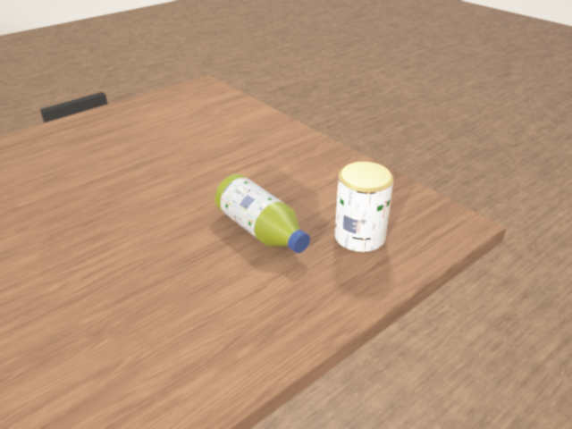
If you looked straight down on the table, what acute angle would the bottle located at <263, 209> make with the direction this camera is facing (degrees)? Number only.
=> 40
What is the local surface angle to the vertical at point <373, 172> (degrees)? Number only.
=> 90
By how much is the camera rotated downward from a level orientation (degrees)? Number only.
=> 36
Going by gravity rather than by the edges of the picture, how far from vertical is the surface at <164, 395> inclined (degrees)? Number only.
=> 90
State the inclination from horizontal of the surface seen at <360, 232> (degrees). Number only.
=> 90
